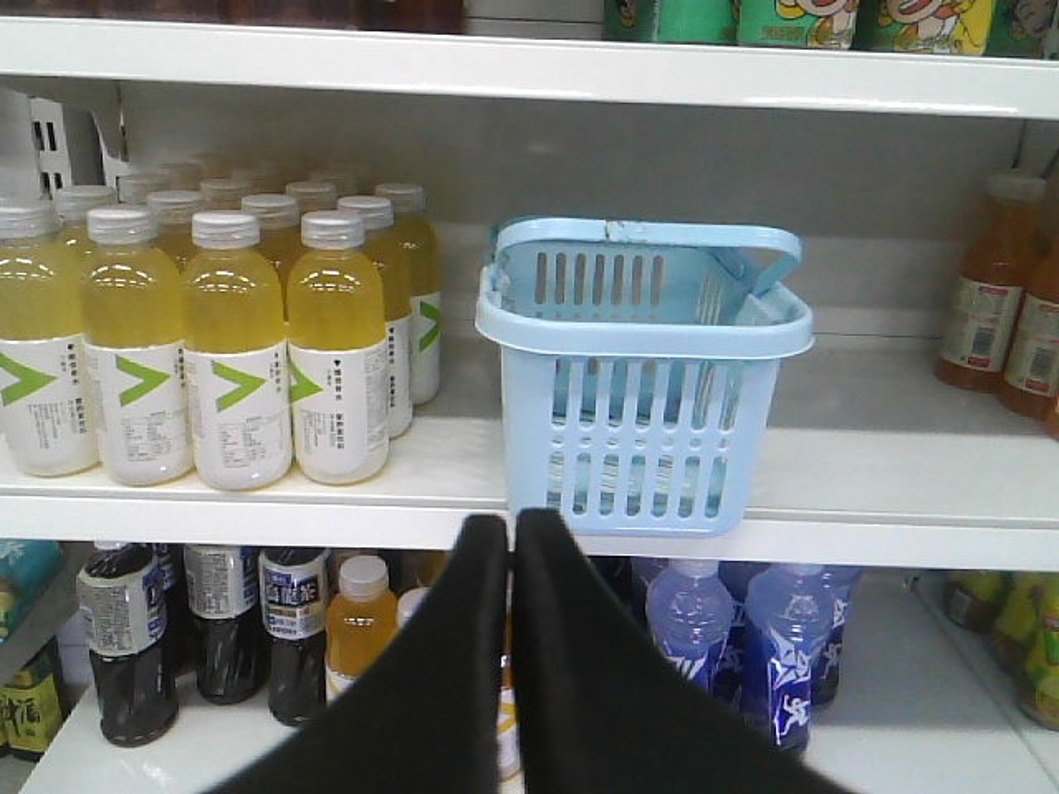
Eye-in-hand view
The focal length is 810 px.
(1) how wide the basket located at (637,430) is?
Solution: Probably around 16 cm.
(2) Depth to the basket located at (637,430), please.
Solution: Maybe 49 cm.
